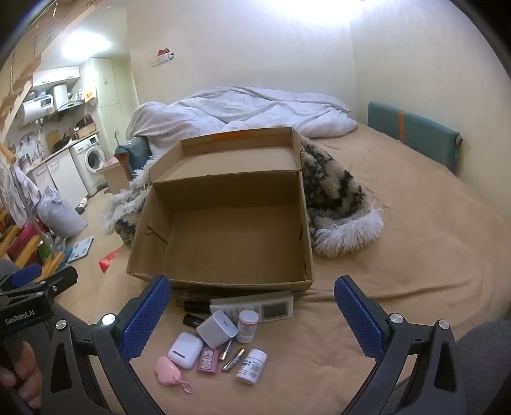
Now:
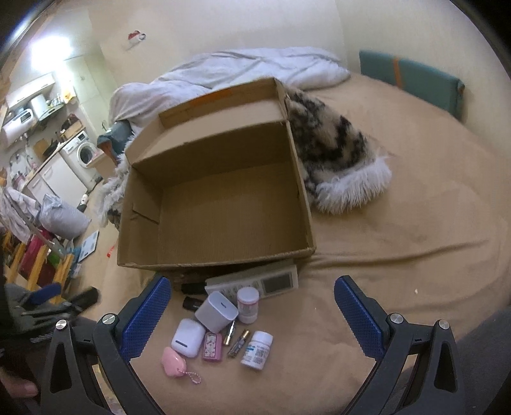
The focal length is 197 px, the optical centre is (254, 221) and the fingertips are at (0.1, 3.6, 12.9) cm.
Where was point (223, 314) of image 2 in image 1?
[225, 330]
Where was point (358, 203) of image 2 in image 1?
[351, 248]
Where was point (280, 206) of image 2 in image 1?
[283, 244]
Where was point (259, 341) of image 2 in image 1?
[254, 358]
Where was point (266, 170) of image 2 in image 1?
[274, 211]
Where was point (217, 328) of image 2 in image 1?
[216, 343]
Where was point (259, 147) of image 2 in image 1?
[271, 190]
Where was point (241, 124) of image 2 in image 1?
[259, 168]
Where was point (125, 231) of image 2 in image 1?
[138, 243]
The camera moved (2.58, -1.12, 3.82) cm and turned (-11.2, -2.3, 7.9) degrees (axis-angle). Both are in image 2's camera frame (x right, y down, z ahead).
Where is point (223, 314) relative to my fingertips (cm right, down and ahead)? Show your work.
Same point in image 1: (225, 330)
Lens distortion: too large to triangulate
Depth by eye ≈ 21.3 cm
Right of the camera ≈ -3.7 cm
Down from the camera ≈ 11.0 cm
From the fingertips = (right, down, depth) − fingertips = (-3.7, 11.0, 21.3) − (0.1, 3.6, 12.9) = (-3.8, 7.4, 8.4) cm
Between the fingers? no
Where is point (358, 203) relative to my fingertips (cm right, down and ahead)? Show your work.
Same point in image 1: (351, 248)
Lens distortion: too large to triangulate
Depth by eye ≈ 28.3 cm
Right of the camera ≈ 16.6 cm
Down from the camera ≈ -2.8 cm
From the fingertips = (right, down, depth) − fingertips = (16.6, -2.8, 28.3) − (0.1, 3.6, 12.9) = (16.5, -6.4, 15.4) cm
Between the fingers? no
